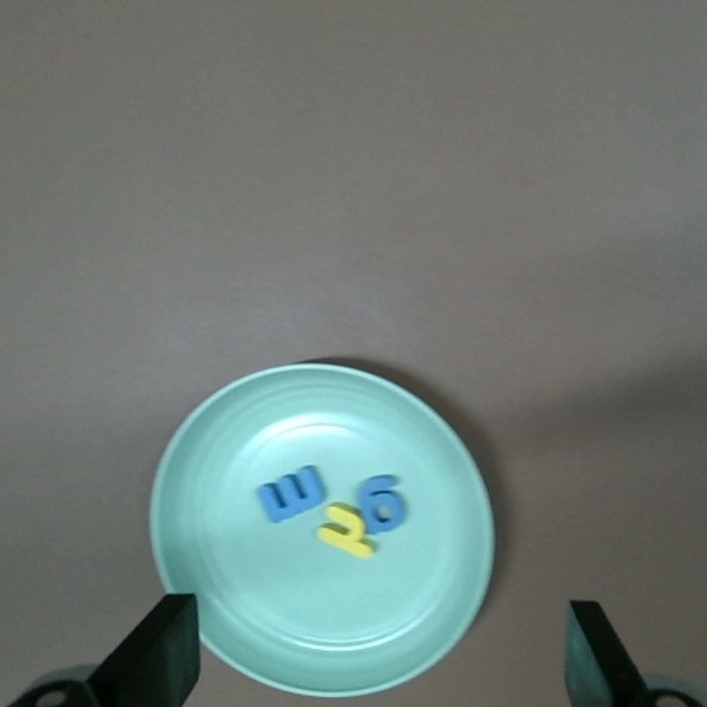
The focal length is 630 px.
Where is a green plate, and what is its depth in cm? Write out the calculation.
Location: (323, 517)
Edge pixels: (227, 386), (420, 672)
Size in pixels = sqrt((420 - 227)**2 + (672 - 386)**2) = 345 px
True size ~ 19.9 cm
Distance = focal length * true size / size in pixels = 630 * 19.9 / 345 = 36.3 cm
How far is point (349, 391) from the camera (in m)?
0.36
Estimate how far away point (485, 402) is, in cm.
36.3
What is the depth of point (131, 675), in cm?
11.5
